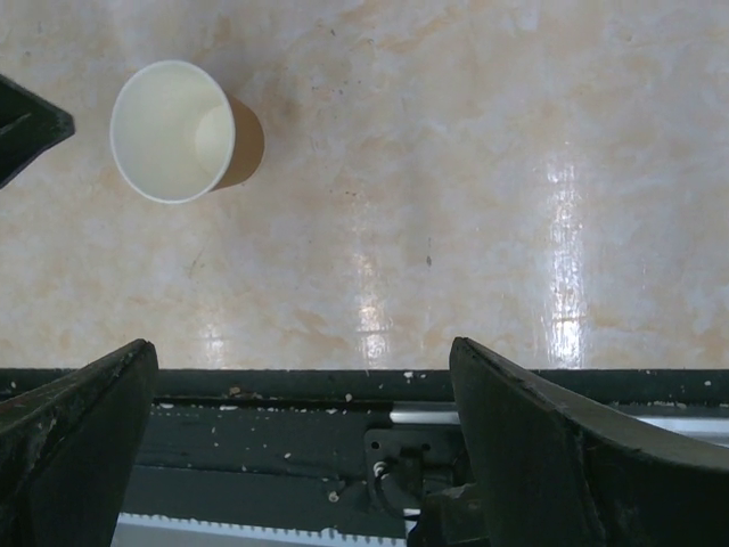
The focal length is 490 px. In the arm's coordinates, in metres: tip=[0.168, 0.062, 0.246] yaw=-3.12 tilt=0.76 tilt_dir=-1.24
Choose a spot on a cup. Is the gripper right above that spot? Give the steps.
Cup: pixel (186, 131)
Going straight down, the gripper lands at: (395, 259)
Gap right in the image ≈ -0.171 m
Gap up in the image ≈ 0.099 m
Image right, in the arm's axes = (cos(yaw), sin(yaw)) = (cos(-3.12), sin(-3.12)) = (-1.000, -0.022)
Image up, in the arm's axes = (-sin(yaw), cos(yaw)) = (0.022, -1.000)
Move = gap right × image right + gap up × image up = -0.171 × (-1.000, -0.022) + 0.099 × (0.022, -1.000) = (0.173, -0.095) m
Target = tip + move = (0.168, 0.062) + (0.173, -0.095) = (0.341, -0.033) m
Distance to move = √(0.173² + (-0.095)²) = 0.197 m
Lined up (within 0.02 m)? 0.197 ≥ 0.02, so no
